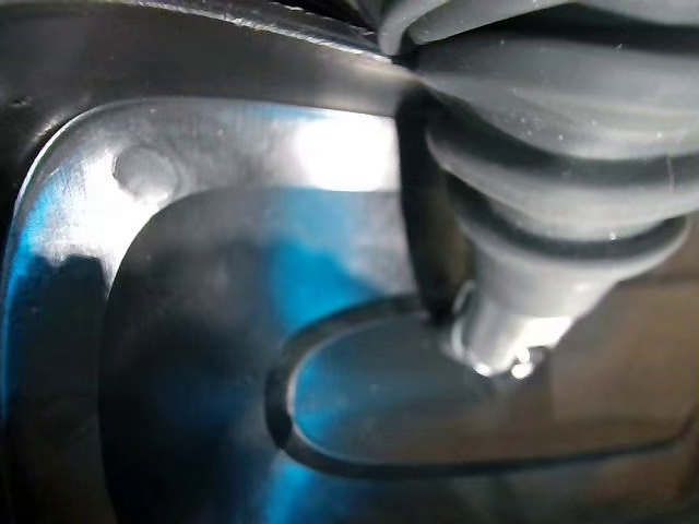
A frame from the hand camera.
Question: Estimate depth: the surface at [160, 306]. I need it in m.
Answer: 0.090 m.

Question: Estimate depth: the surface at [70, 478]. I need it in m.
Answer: 0.071 m.

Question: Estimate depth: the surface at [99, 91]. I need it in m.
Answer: 0.069 m.

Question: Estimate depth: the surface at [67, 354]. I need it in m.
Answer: 0.079 m.

